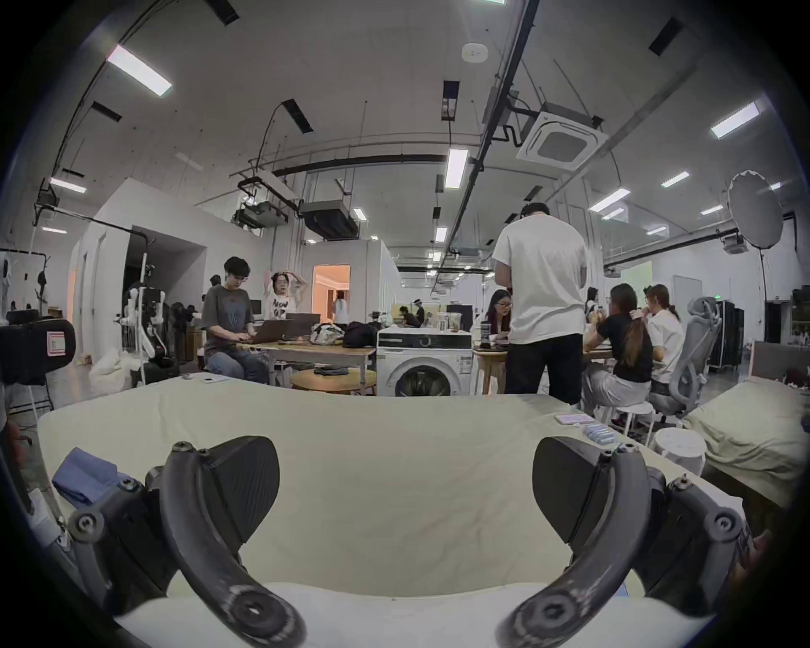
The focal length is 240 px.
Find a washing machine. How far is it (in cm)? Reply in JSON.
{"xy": [417, 361], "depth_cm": 144.4}
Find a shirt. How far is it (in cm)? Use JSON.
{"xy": [544, 250], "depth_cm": 103.9}
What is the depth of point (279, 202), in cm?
527.3
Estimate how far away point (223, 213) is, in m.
5.243
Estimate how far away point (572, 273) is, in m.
1.014
